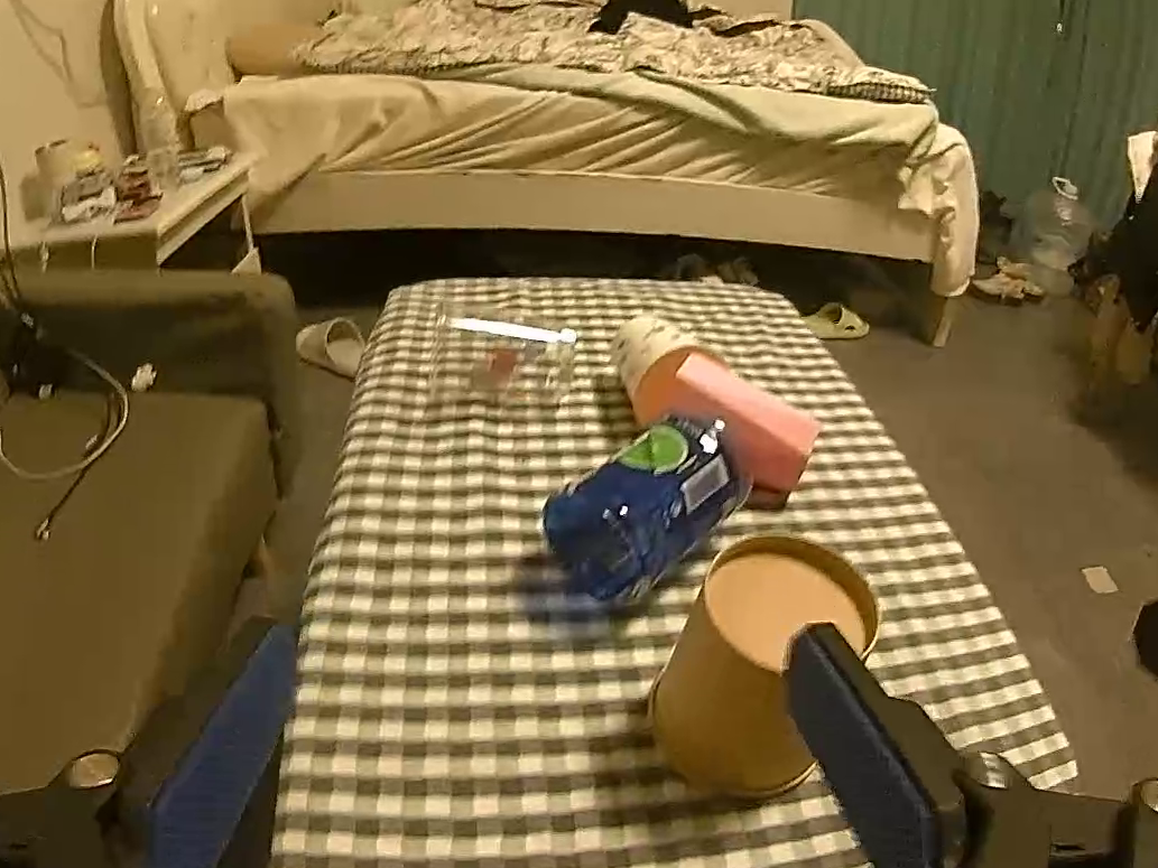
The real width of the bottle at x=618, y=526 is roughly 62 mm.
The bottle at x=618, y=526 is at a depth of 317 mm.
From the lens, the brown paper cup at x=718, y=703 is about 244 mm away.
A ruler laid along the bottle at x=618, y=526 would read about 106 mm.
